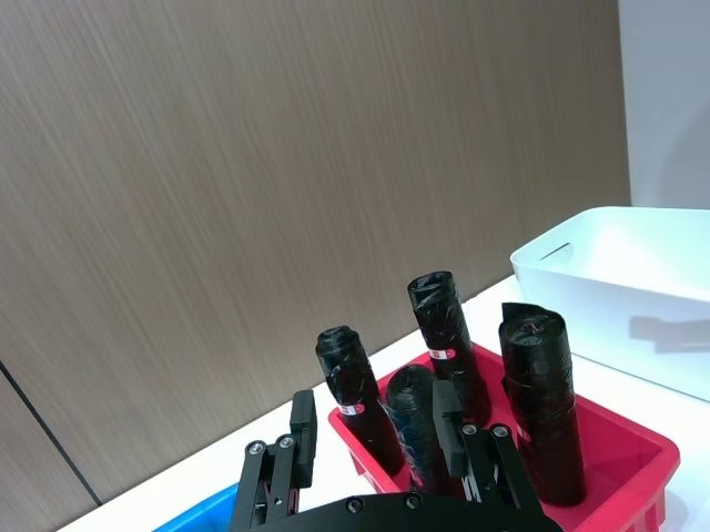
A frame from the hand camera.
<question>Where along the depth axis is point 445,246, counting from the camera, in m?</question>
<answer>Roughly 0.675 m from the viewpoint.</answer>
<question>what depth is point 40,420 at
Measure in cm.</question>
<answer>Roughly 47.5 cm.</answer>
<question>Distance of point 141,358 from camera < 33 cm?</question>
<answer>No</answer>
